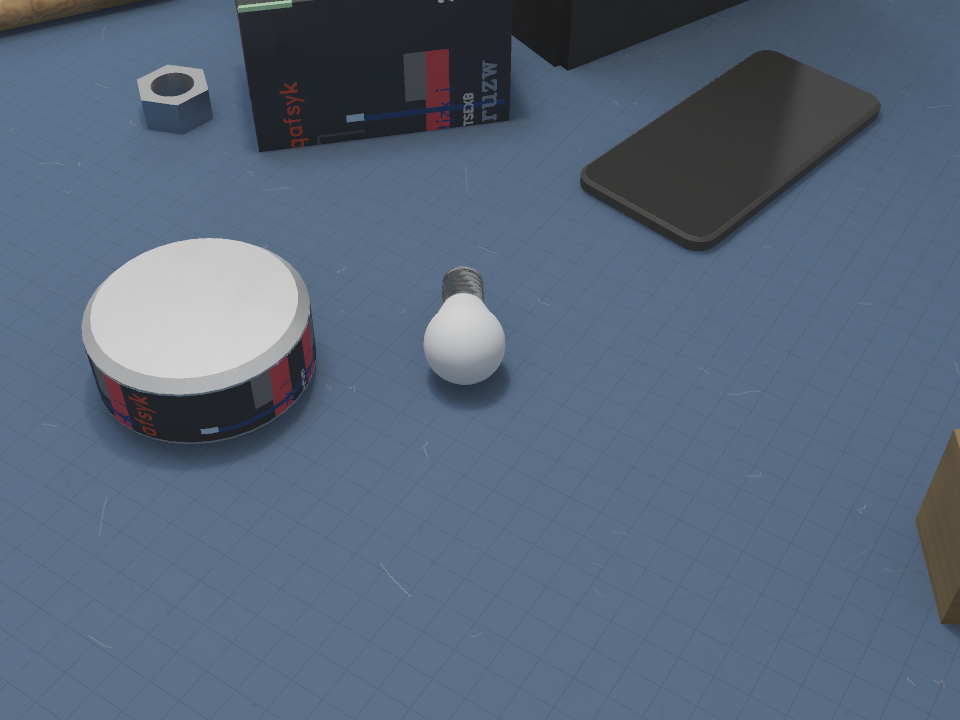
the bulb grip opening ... 1.1 in.
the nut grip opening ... 1.2 in.
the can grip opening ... 3.3 in.
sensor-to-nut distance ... 23.2 in.
